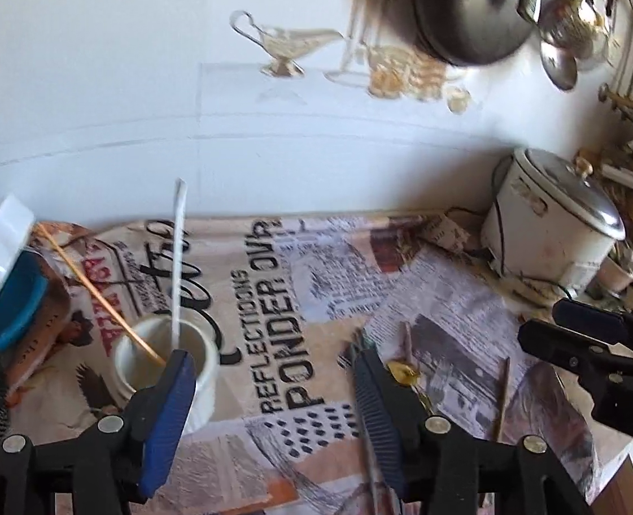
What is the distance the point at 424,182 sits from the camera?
57.3cm

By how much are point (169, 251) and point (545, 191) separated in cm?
58.0

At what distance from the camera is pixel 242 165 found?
444 mm

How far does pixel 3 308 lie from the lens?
0.910 ft

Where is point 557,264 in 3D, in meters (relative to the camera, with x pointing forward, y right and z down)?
(0.473, 0.401, 0.007)

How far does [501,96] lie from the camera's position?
19.41 inches

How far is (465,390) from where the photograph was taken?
0.40m

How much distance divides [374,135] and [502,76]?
266 mm

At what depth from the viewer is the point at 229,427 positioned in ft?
1.03

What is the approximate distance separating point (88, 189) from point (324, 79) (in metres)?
0.34

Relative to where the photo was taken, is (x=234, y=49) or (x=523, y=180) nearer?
(x=234, y=49)

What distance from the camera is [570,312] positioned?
15.5 centimetres

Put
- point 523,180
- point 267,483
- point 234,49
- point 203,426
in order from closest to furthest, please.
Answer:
point 267,483 → point 203,426 → point 234,49 → point 523,180

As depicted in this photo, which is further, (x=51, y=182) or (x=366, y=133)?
(x=366, y=133)

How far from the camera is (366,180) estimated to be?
53.0cm

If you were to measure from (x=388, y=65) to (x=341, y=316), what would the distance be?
1.120ft

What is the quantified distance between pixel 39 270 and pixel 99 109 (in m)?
0.21

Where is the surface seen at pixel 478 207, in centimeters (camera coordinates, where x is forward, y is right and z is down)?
(66.9, 34.2, -10.6)

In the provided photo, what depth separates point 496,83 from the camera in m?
0.47

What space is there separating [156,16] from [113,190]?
231mm

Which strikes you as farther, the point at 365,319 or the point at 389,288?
the point at 389,288

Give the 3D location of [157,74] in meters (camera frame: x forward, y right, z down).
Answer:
(0.322, -0.171, -0.208)

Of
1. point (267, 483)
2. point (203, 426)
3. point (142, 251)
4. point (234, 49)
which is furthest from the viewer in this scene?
point (142, 251)
